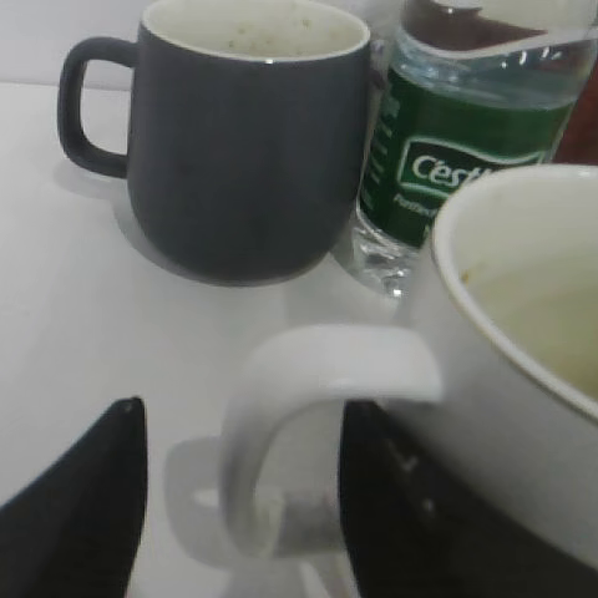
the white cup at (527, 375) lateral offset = right by 4 cm
